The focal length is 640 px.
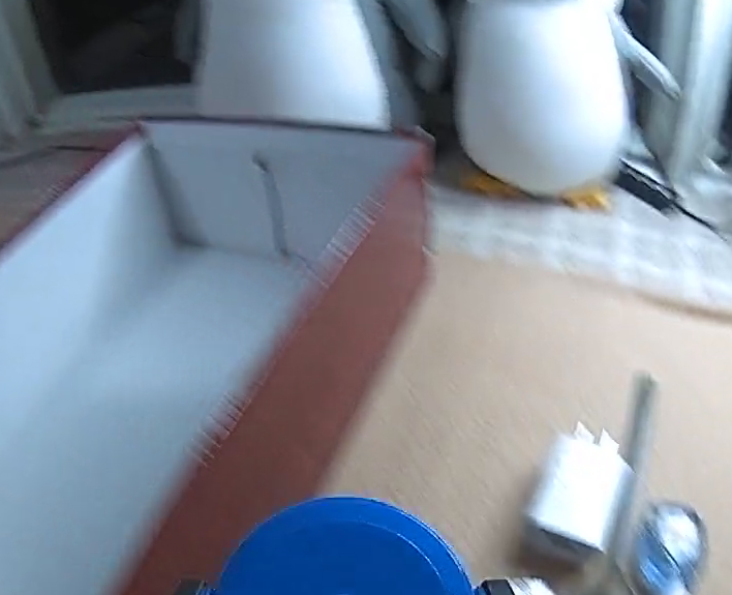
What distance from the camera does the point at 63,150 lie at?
62.0 cm

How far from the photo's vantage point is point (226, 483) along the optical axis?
197mm

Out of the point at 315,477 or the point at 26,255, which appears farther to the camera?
the point at 26,255

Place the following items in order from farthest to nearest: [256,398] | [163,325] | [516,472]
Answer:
1. [163,325]
2. [516,472]
3. [256,398]

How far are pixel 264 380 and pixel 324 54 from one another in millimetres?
292

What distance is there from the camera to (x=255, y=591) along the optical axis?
0.103 metres

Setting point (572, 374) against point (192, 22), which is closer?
point (572, 374)

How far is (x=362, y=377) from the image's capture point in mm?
301

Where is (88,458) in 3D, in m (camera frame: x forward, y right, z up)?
(0.311, -0.149, -0.082)

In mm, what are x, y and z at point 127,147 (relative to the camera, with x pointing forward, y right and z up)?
(380, -148, 100)

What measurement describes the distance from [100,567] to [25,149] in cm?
55.4

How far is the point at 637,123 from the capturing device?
1.666 feet

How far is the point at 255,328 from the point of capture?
1.226 feet

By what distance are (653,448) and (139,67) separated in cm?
62.6

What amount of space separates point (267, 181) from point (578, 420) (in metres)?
0.225

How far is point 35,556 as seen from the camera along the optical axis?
26.7 cm

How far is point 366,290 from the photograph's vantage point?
0.283 m

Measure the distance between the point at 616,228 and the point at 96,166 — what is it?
0.348 m

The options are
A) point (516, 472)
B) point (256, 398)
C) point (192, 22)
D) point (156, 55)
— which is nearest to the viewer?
point (256, 398)

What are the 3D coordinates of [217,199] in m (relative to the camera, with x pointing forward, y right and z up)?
(0.404, -0.094, 0.066)

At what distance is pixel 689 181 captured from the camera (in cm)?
47.5

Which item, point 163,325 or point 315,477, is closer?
point 315,477

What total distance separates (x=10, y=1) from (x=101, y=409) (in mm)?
543
